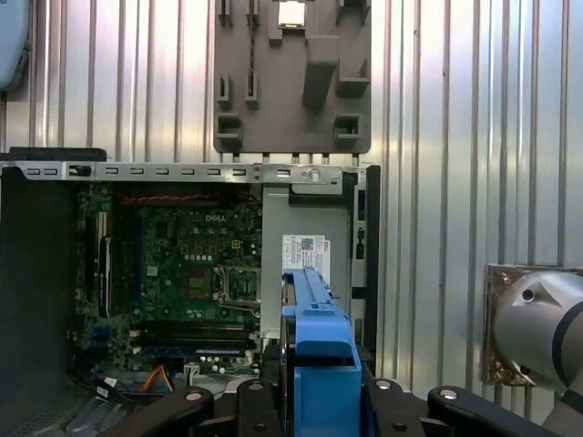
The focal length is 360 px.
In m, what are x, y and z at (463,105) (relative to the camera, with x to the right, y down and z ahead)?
(0.233, -0.160, 0.481)

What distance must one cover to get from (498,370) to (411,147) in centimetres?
31.7

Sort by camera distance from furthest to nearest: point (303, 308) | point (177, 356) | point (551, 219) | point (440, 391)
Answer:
1. point (551, 219)
2. point (177, 356)
3. point (303, 308)
4. point (440, 391)

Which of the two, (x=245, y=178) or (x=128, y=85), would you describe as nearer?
(x=245, y=178)

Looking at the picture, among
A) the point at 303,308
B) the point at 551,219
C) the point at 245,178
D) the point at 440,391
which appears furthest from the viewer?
the point at 551,219

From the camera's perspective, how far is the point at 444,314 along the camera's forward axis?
481 millimetres

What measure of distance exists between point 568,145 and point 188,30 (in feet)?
1.761

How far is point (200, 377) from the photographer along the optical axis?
1.515 ft

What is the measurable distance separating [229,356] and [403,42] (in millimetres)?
471

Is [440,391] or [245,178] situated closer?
[440,391]

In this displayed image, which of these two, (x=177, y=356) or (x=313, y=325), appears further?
(x=177, y=356)

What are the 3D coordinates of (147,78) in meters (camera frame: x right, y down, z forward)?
(-0.194, -0.197, 0.486)

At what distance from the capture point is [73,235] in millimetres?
461

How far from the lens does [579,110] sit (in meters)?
0.480

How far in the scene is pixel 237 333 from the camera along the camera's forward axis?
1.510 ft

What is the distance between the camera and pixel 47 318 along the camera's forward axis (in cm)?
40.8

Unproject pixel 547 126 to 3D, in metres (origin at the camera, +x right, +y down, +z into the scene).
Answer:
(0.347, -0.132, 0.480)

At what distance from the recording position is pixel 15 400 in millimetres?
352

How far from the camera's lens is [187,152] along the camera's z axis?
48.5 centimetres

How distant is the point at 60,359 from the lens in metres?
0.434

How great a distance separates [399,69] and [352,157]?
13.5 centimetres

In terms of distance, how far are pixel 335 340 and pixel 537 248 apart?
48.2 centimetres

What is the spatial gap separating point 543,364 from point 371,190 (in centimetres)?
29.9
